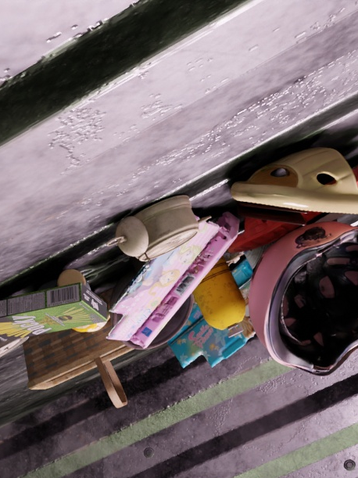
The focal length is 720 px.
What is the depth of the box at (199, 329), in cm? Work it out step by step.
Edge pixels: (252, 267), (172, 352)
Physical size ≈ 22.1 cm
Size in the image = sqrt((252 - 172)^2 + (352 - 267)^2) = 117 px
Distance = focal length * physical size / size in the image = 720 * 22.1 / 117 = 136.0 cm
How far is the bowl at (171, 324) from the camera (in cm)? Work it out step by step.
Edge pixels: (110, 299), (193, 299)
Physical size ≈ 13.2 cm
Size in the image = 193 - 110 = 83 px
Distance = focal length * physical size / size in the image = 720 * 13.2 / 83 = 114.5 cm
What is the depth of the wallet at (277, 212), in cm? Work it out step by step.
Edge pixels: (237, 208), (308, 220)
Physical size ≈ 9.4 cm
Size in the image = sqrt((308 - 237)^2 + (220 - 208)^2) = 72 px
Distance = focal length * physical size / size in the image = 720 * 9.4 / 72 = 94.0 cm
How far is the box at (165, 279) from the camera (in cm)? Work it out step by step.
Edge pixels: (226, 212), (120, 341)
Physical size ≈ 23.5 cm
Size in the image = sqrt((226 - 120)^2 + (341 - 212)^2) = 167 px
Distance = focal length * physical size / size in the image = 720 * 23.5 / 167 = 101.3 cm
